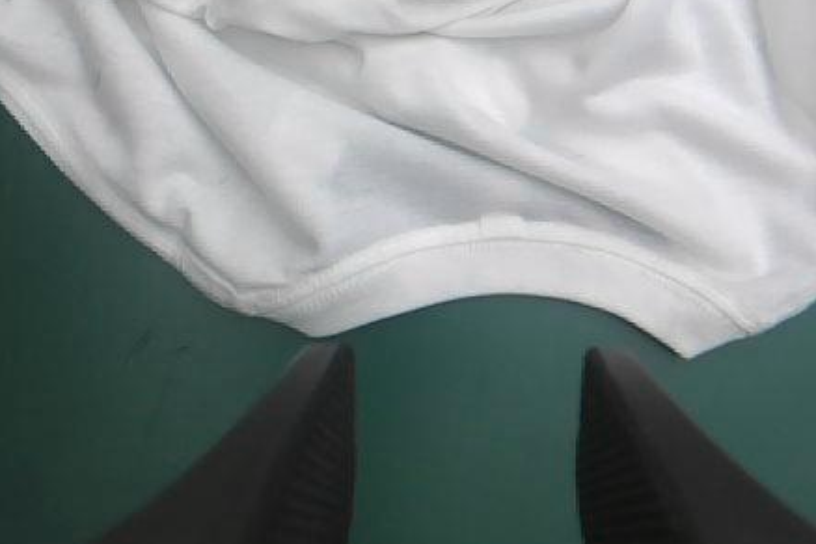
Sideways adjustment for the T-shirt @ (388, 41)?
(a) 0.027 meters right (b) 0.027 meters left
b
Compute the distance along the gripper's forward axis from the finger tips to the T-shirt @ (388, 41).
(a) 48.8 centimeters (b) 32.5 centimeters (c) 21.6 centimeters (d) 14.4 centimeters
c
